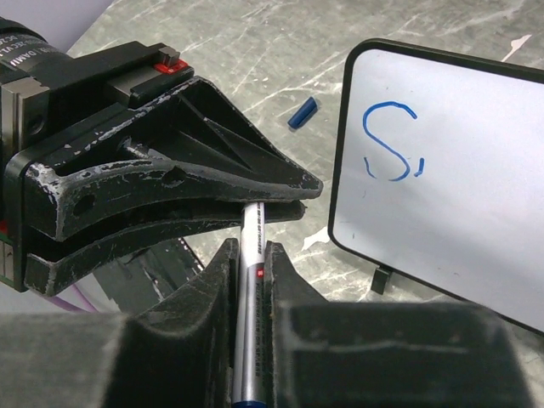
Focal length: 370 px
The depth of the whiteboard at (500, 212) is 25.4 cm.
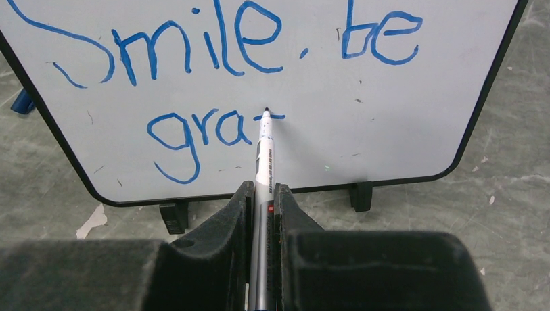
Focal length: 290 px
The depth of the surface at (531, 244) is 26.1 cm.
